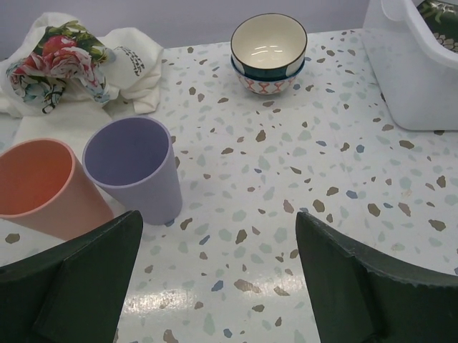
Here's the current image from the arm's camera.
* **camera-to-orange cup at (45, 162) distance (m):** 0.298
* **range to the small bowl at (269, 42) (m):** 0.451
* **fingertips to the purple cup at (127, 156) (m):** 0.214
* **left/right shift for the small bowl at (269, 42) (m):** right: 0.069
